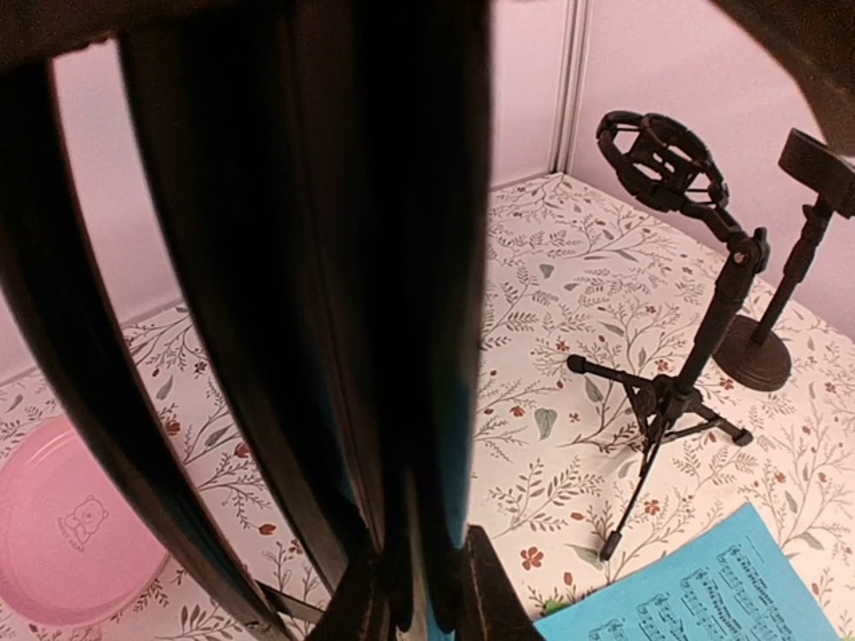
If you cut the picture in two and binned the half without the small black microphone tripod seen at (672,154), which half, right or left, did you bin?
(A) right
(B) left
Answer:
(B)
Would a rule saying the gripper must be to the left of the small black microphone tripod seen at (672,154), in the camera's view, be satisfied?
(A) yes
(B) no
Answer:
(A)
